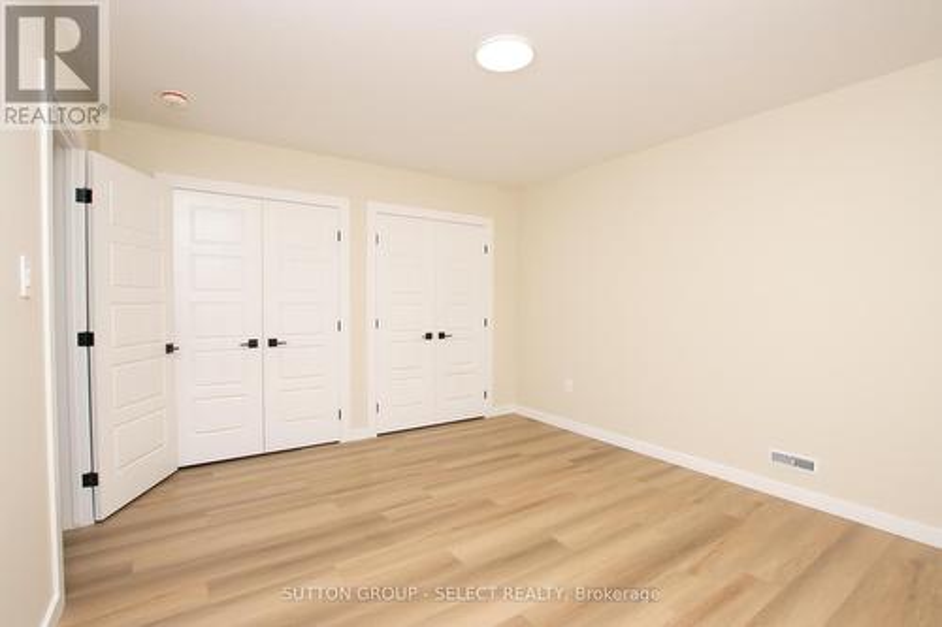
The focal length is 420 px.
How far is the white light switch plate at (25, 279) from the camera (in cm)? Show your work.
Opposite edges: (25, 255), (24, 298)
Real span ≈ 15.5 cm
Span in pixels = √((25 − 24)² + (298 − 255)²) = 43 px
Depth = focal length × real span / span in pixels = 420 × 15.5 / 43 = 151.4 cm
